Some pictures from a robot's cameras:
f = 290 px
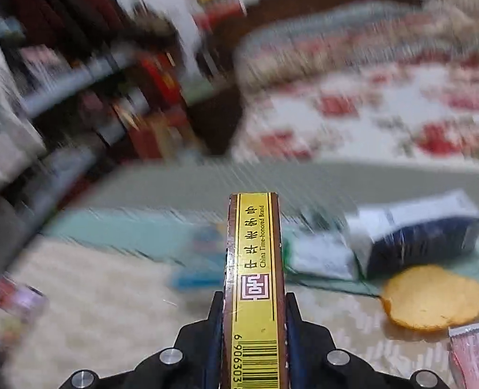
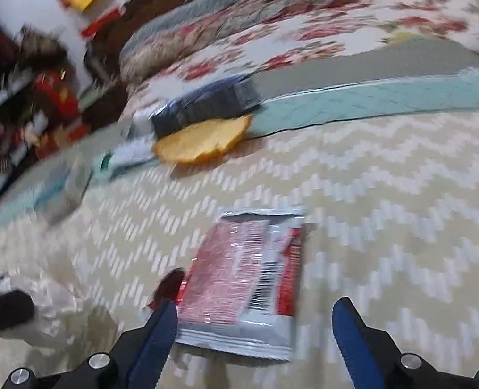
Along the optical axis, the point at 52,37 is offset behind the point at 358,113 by 1456 mm.
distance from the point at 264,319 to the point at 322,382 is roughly 39 mm
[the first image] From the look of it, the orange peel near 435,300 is 180 mm from the camera.
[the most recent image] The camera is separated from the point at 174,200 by 234 mm.
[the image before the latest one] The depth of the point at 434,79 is 844 mm.
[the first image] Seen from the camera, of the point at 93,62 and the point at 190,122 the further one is the point at 190,122.
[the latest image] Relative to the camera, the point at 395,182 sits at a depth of 164 mm.
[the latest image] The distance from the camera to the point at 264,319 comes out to 122 mm.
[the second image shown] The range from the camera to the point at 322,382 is 98 mm.
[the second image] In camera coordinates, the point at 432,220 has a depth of 134 mm.
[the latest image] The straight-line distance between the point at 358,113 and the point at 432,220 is 136 mm.
